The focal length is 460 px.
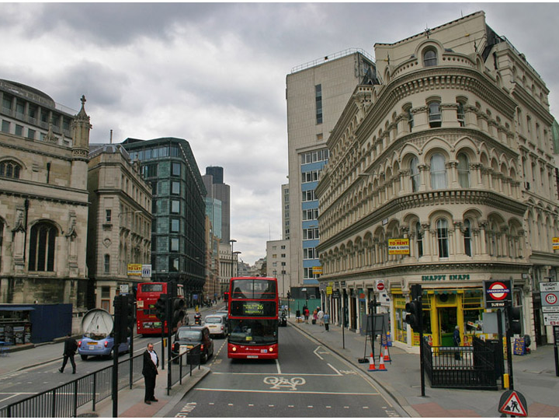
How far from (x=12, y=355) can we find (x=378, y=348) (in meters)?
21.4

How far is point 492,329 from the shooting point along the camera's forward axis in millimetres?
14918

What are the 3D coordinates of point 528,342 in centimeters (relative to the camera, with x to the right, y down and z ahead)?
(1452, 773, 2749)

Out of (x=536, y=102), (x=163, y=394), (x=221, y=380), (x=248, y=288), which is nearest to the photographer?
(x=163, y=394)

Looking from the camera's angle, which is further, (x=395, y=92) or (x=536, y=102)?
(x=536, y=102)

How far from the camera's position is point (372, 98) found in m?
36.6

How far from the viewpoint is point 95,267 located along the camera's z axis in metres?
46.3

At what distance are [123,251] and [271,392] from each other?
123 ft

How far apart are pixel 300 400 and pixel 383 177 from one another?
19.7m

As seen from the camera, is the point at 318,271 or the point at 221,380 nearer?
the point at 221,380

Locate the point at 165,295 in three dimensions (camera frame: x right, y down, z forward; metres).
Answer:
(-4.01, 3.03, 16.24)

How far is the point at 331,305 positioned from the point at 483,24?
32046mm

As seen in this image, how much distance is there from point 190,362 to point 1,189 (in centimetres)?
2326

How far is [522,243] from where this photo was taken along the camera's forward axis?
30.1 meters

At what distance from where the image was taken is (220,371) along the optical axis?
66.2 ft

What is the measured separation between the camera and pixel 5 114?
223 feet

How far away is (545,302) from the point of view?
17.8 metres

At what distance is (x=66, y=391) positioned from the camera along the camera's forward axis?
1131cm

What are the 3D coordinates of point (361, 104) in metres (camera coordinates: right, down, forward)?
(6.69, -8.60, 38.11)

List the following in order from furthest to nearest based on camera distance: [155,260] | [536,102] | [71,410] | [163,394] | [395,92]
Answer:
1. [155,260]
2. [536,102]
3. [395,92]
4. [163,394]
5. [71,410]

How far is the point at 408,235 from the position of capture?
88.9 feet

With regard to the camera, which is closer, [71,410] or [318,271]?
[71,410]

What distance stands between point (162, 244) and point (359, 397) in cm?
6771
